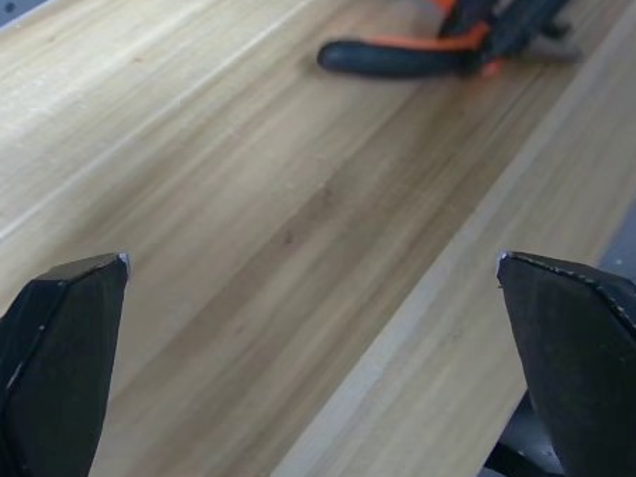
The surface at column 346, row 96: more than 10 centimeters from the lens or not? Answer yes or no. Yes
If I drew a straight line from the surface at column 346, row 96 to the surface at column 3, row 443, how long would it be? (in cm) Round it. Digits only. 24
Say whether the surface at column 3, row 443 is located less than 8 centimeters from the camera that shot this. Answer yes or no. Yes
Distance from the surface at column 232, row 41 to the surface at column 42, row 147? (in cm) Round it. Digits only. 11
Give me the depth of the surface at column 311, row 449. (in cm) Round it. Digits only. 20
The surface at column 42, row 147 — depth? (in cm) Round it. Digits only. 23
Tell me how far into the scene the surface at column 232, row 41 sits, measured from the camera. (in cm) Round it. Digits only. 28
